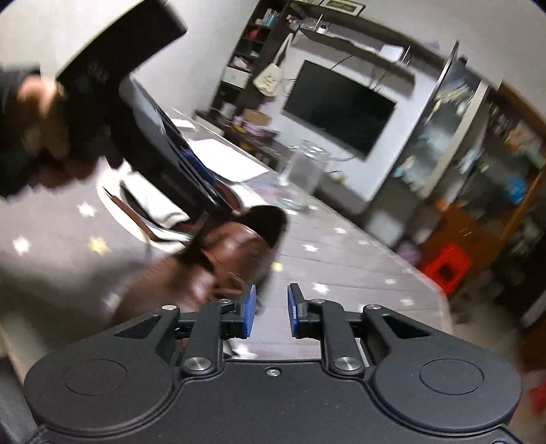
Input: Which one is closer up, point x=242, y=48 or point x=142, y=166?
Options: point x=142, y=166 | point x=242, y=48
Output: point x=142, y=166
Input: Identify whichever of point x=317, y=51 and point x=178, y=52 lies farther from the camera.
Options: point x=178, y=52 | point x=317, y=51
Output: point x=317, y=51
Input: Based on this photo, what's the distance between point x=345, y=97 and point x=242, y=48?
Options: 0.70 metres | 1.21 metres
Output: 1.21 metres
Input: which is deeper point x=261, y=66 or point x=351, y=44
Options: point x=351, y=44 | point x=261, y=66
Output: point x=261, y=66
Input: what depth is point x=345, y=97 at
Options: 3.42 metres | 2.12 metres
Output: 2.12 metres
